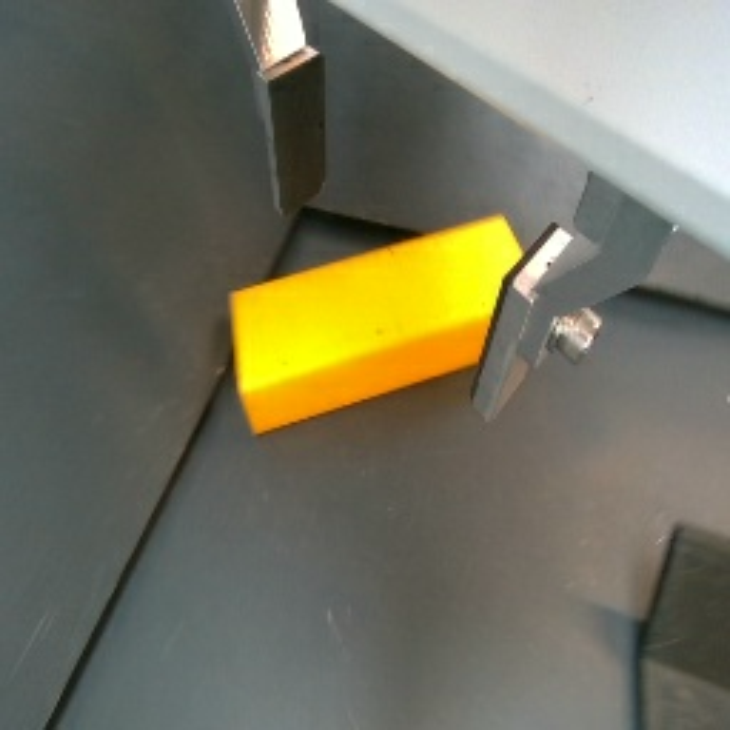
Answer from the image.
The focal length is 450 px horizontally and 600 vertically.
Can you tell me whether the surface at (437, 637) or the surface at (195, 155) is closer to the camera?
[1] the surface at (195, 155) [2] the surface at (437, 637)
[2] the surface at (437, 637)

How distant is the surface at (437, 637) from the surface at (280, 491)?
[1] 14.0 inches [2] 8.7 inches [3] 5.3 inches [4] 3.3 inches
[4] 3.3 inches

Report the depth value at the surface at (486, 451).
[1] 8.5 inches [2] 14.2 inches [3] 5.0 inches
[1] 8.5 inches

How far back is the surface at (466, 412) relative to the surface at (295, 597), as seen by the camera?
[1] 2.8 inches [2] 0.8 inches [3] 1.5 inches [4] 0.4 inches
[3] 1.5 inches

